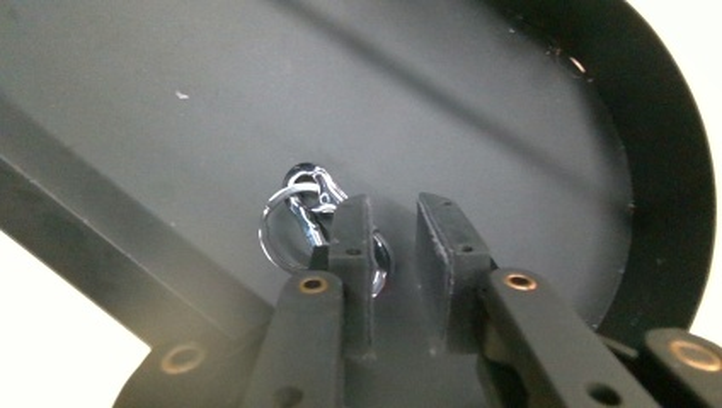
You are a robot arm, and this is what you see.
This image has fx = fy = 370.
Does this frame include the black oval metal tray? Reply YES or NO.
YES
Find the depth of pixel (678,208). Give it in centimetres.
Looks like 11cm.
Camera-to-pixel (290,82) range? Give it in centimetres.
Roughly 13cm from the viewpoint.
